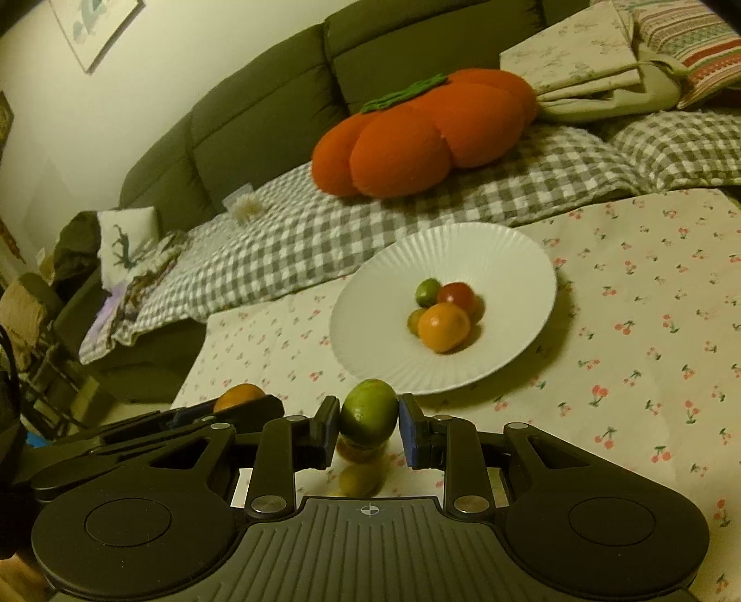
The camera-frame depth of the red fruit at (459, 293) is 30 cm.
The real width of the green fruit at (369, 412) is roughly 2 cm.
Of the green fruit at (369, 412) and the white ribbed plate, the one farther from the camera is the white ribbed plate.
